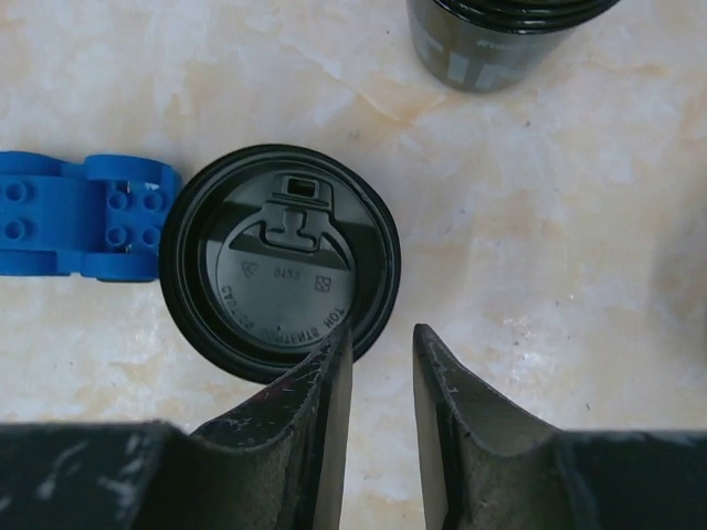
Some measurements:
How far forward, along the gripper's axis, is the black cup @ 484,41 from the tips of the jaws? [centimetres] Just the number. 8.3
Is the lid @ 280,258 left or right of the gripper, and by how much? [centimetres] left by 4.3
Sighting down the gripper, is the black cup @ 484,41 within 2.6 cm of that line? No
Estimate how much forward motion is left before the fingertips come level with the lid @ 280,258. [centimetres] Just the number. 4.8
